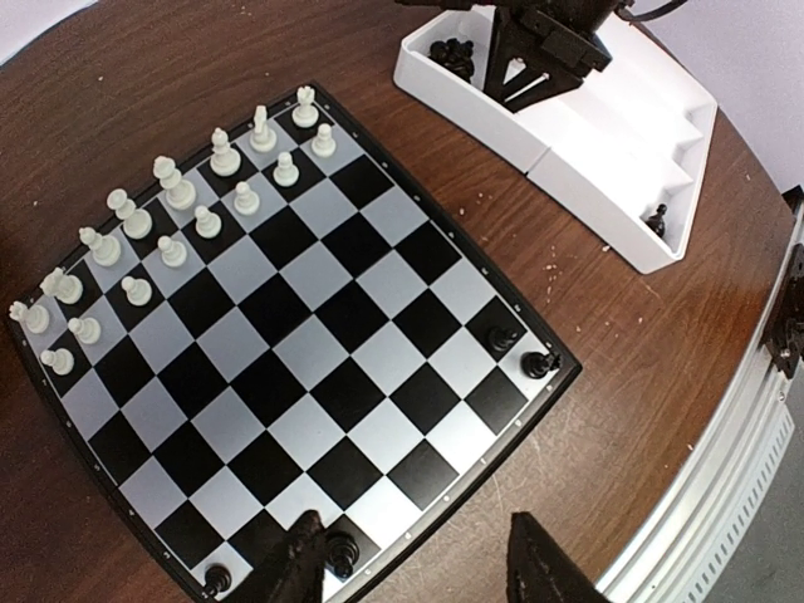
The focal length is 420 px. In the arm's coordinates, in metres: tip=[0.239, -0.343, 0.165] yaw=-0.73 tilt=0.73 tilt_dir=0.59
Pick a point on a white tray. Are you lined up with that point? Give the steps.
White tray: pixel (616, 147)
Where the gripper would land if lowered vertically: (362, 475)
Gap right in the picture ~ 0.218 m
Gap up in the picture ~ 0.268 m
Picture right, in the arm's axes = (cos(yaw), sin(yaw)) = (cos(-0.73), sin(-0.73)) = (0.745, -0.667)
Picture up, in the arm's axes = (-sin(yaw), cos(yaw)) = (0.667, 0.745)
Move = gap right * picture right + gap up * picture up = 0.218 * (0.745, -0.667) + 0.268 * (0.667, 0.745) = (0.341, 0.054) m
Target = tip + move = (0.239, -0.343) + (0.341, 0.054) = (0.580, -0.289) m
Distance to move = sqrt(0.341**2 + 0.054**2) = 0.345 m
Lined up (within 0.02 m)? 0.345 >= 0.02, so no
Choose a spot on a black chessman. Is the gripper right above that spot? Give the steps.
Black chessman: pixel (537, 364)
Where the gripper would land if lowered vertically: (362, 475)
Gap right in the picture ~ 0.103 m
Gap up in the picture ~ 0.064 m
Picture right, in the arm's axes = (cos(yaw), sin(yaw)) = (cos(-0.73), sin(-0.73)) = (0.745, -0.667)
Picture up, in the arm's axes = (-sin(yaw), cos(yaw)) = (0.667, 0.745)
Move = gap right * picture right + gap up * picture up = 0.103 * (0.745, -0.667) + 0.064 * (0.667, 0.745) = (0.119, -0.021) m
Target = tip + move = (0.239, -0.343) + (0.119, -0.021) = (0.358, -0.364) m
Distance to move = sqrt(0.119**2 + (-0.021)**2) = 0.121 m
Lined up (within 0.02 m)? 0.121 >= 0.02, so no
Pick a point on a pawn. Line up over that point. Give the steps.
Pawn: pixel (285, 175)
Where the gripper would land if lowered vertically: (362, 475)
Gap right in the picture ~ -0.057 m
Gap up in the picture ~ 0.175 m
Picture right, in the arm's axes = (cos(yaw), sin(yaw)) = (cos(-0.73), sin(-0.73)) = (0.745, -0.667)
Picture up, in the arm's axes = (-sin(yaw), cos(yaw)) = (0.667, 0.745)
Move = gap right * picture right + gap up * picture up = -0.057 * (0.745, -0.667) + 0.175 * (0.667, 0.745) = (0.074, 0.168) m
Target = tip + move = (0.239, -0.343) + (0.074, 0.168) = (0.313, -0.175) m
Distance to move = sqrt(0.074**2 + 0.168**2) = 0.184 m
Lined up to begin with (within 0.02 m)? 0.184 >= 0.02, so no
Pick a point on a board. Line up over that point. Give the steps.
Board: pixel (310, 367)
Where the gripper would land if lowered vertically: (362, 475)
Gap right in the picture ~ -0.030 m
Gap up in the picture ~ 0.059 m
Picture right, in the arm's axes = (cos(yaw), sin(yaw)) = (cos(-0.73), sin(-0.73)) = (0.745, -0.667)
Picture up, in the arm's axes = (-sin(yaw), cos(yaw)) = (0.667, 0.745)
Move = gap right * picture right + gap up * picture up = -0.030 * (0.745, -0.667) + 0.059 * (0.667, 0.745) = (0.017, 0.064) m
Target = tip + move = (0.239, -0.343) + (0.017, 0.064) = (0.256, -0.279) m
Distance to move = sqrt(0.017**2 + 0.064**2) = 0.066 m
Lined up to begin with (within 0.02 m)? 0.066 >= 0.02, so no
